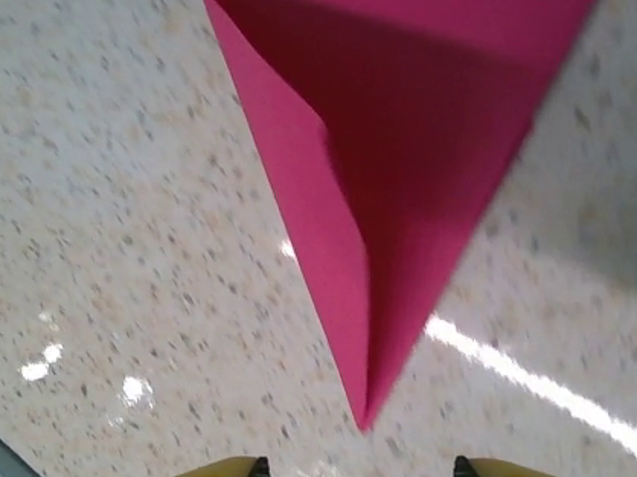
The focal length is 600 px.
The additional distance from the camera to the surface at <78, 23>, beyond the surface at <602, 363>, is 6.9 centimeters.
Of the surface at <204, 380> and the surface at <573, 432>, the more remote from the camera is the surface at <204, 380>.
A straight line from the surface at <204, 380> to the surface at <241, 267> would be 4.5 centimeters long.
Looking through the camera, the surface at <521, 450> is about 14.1 centimeters away.
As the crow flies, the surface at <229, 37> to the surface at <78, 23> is 6.3 centimeters.
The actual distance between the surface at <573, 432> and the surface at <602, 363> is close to 1.9 centimeters.
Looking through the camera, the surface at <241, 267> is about 17.8 centimeters away.
